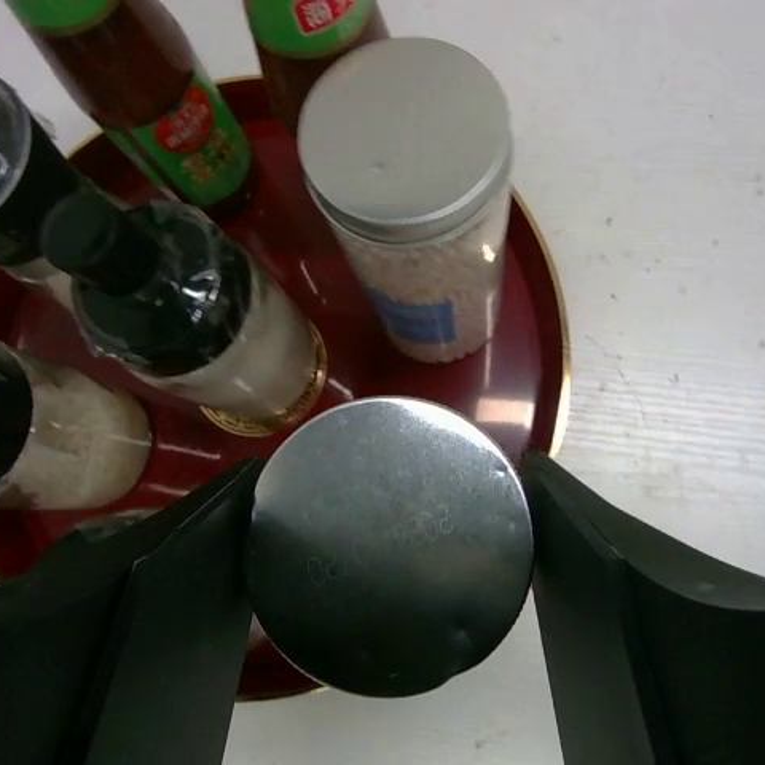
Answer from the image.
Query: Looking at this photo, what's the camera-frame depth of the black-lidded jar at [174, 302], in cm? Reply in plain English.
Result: The z-distance from the camera to the black-lidded jar at [174, 302] is 20.2 cm.
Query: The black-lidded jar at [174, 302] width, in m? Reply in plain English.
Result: A grasp on the black-lidded jar at [174, 302] requires a jaw opening of about 0.055 m.
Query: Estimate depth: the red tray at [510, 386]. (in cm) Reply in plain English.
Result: From the lens, the red tray at [510, 386] is about 30.0 cm away.
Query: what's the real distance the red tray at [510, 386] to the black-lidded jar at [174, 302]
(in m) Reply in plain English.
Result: distance from the red tray at [510, 386] to the black-lidded jar at [174, 302] is roughly 0.160 m
